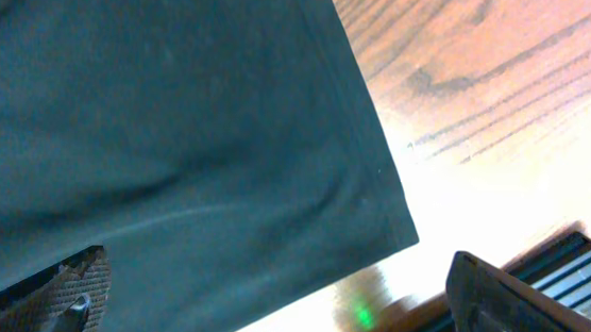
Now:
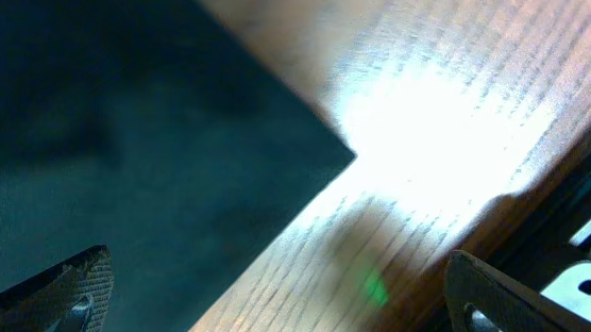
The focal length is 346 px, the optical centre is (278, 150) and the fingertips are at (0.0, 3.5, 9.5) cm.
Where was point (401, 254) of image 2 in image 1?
[387, 302]
